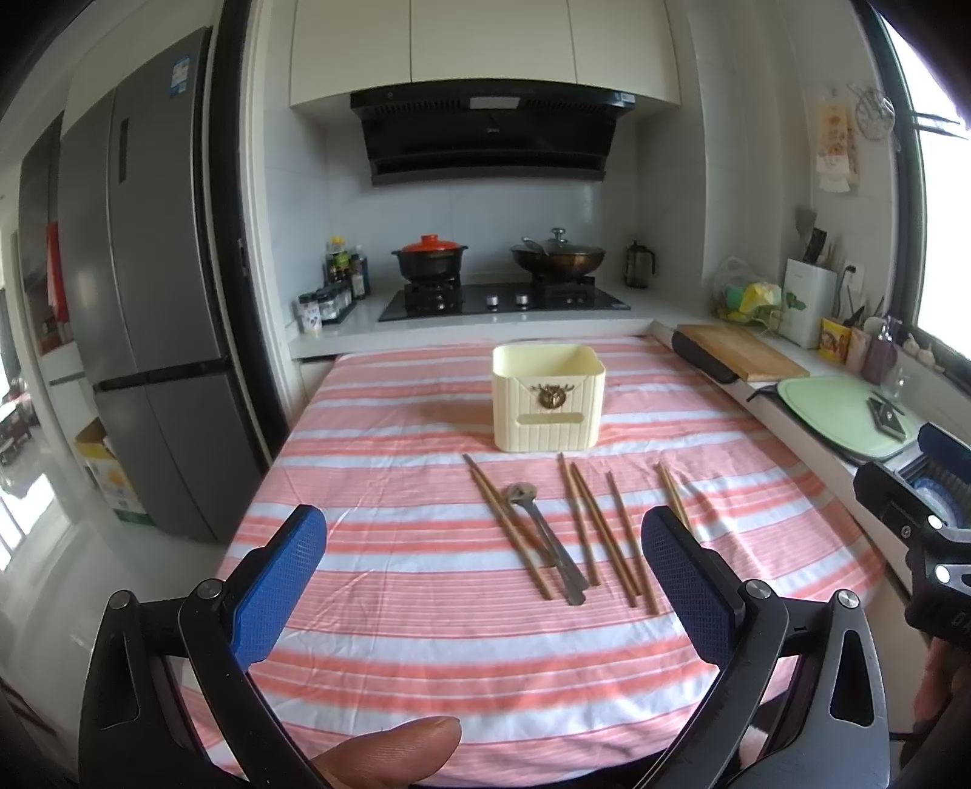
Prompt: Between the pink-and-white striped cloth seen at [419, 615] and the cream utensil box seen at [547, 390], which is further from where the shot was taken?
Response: The cream utensil box is more distant.

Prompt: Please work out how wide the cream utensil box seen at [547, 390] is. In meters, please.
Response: Roughly 0.157 meters.

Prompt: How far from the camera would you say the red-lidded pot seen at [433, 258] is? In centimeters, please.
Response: 108.5 centimeters.

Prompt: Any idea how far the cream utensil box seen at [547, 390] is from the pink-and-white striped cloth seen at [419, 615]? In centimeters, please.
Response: Around 32.6 centimeters, point to point.

